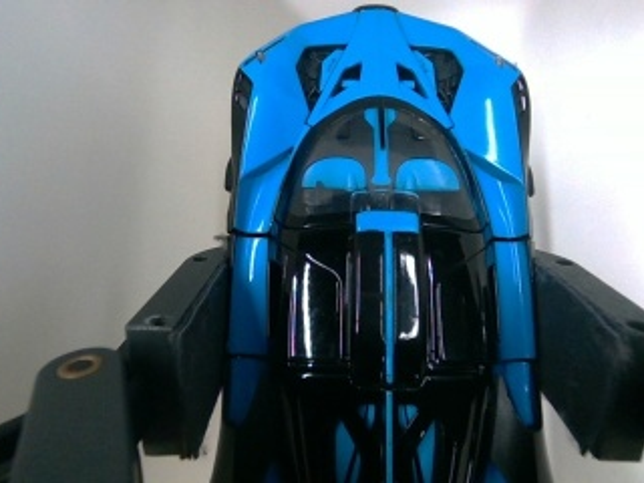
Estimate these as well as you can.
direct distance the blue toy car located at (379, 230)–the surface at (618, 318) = 41 millimetres
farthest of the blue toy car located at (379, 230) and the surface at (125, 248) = the surface at (125, 248)
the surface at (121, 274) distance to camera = 196 millimetres
